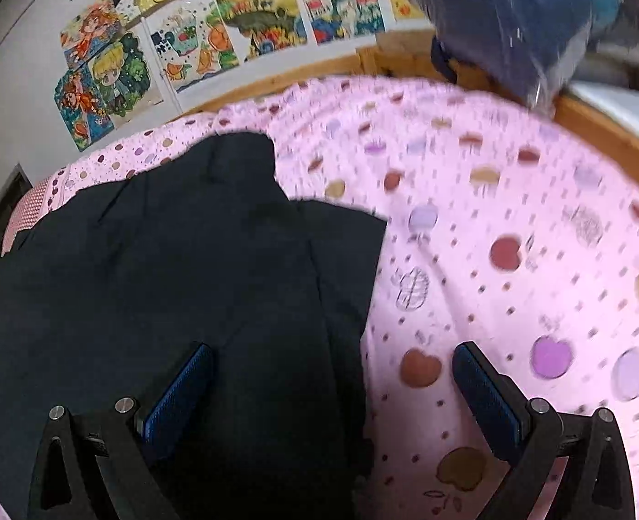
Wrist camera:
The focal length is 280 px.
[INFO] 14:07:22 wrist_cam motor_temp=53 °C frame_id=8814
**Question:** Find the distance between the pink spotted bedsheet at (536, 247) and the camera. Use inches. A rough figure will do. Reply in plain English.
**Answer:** I'd say 4 inches.

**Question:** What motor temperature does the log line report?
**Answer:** The log line reports a motor temperature of 53 °C.

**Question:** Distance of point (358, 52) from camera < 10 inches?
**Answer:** No

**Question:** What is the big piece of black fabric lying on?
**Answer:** a pink patterned bedsheet

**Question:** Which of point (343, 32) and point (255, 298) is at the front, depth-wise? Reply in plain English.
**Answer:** Should be point (255, 298).

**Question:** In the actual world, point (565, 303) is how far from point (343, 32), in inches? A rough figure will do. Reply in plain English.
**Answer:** They're about 42 inches apart.

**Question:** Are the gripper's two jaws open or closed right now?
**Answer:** open

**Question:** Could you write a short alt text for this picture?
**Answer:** A robot gripper reaches toward dark cloth on a bed, with colourful drawings on the wall behind.

